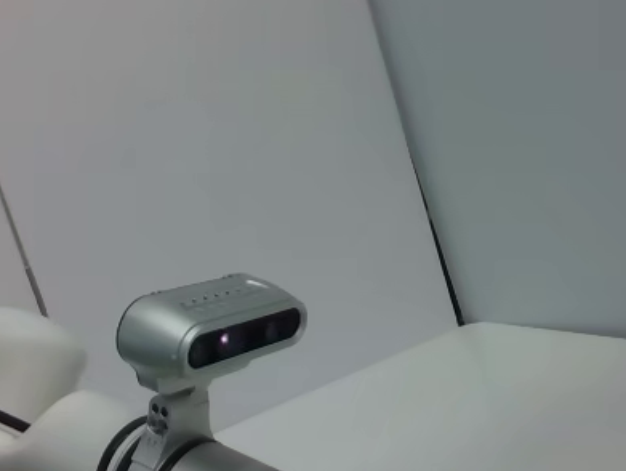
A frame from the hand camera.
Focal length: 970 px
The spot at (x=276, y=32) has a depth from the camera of 96 centimetres.
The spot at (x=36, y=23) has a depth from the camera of 87 centimetres.
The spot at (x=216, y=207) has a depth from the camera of 94 centimetres.
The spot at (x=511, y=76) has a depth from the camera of 85 centimetres.
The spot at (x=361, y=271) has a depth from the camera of 100 centimetres.
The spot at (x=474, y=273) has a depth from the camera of 101 centimetres.
